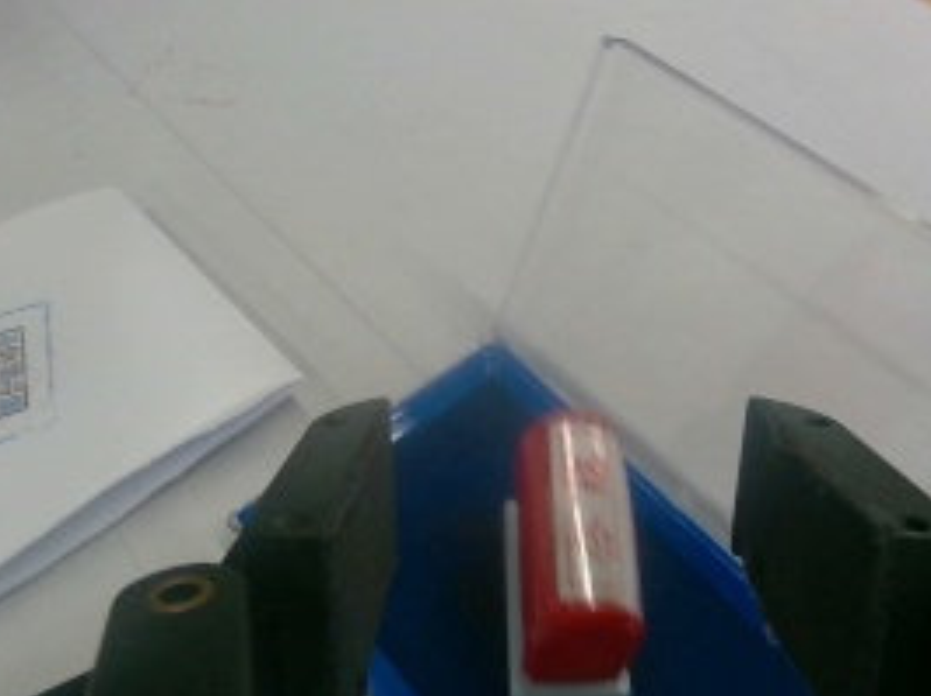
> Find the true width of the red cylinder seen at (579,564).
0.018 m.
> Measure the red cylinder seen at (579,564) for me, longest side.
0.048 m.
